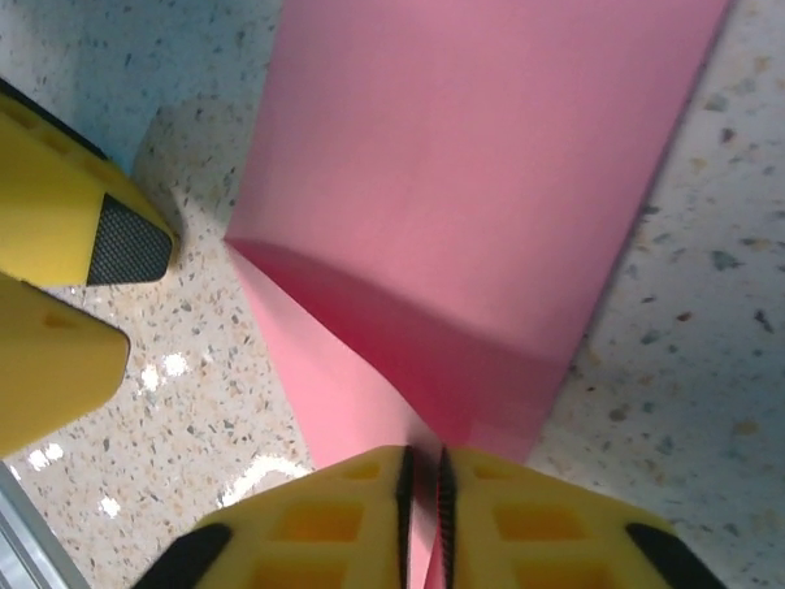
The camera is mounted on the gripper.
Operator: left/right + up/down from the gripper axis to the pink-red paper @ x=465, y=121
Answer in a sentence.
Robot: The alignment correction needed for the pink-red paper @ x=465, y=121 in the gripper's own frame is 8 mm to the right and 55 mm up.
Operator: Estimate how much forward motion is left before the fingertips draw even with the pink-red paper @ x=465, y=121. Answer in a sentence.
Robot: Along the gripper's pointing direction, the pink-red paper @ x=465, y=121 lies ahead of the fingertips by 42 mm.
